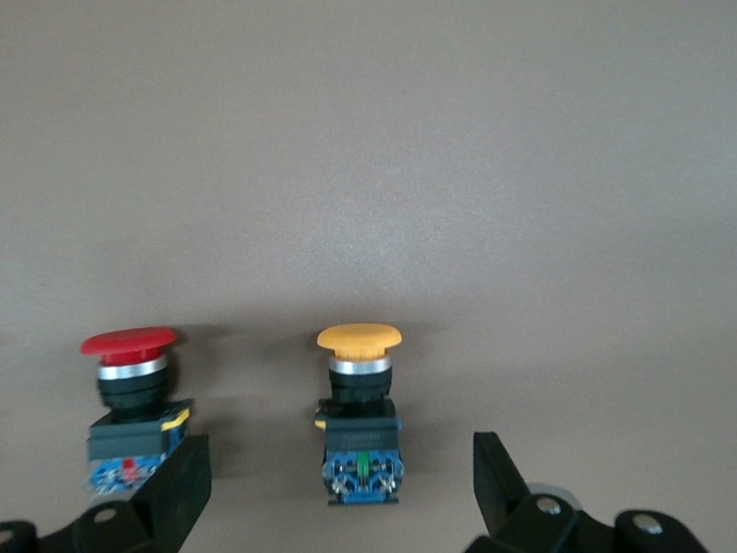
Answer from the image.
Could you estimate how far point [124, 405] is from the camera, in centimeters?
19.9
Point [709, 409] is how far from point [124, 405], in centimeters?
29.4
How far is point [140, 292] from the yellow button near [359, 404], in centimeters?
12.2
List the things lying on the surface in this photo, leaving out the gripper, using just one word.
Buttons
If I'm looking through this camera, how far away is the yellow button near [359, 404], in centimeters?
20.7
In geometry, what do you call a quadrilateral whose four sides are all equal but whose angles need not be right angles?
It is called a rhombus.
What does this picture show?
Two push-button switches, one with a red top and one with a yellow top, lie on a plain grey surface, with black gripper fingers at the bottom edge.
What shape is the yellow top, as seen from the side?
Like a mushroom cap
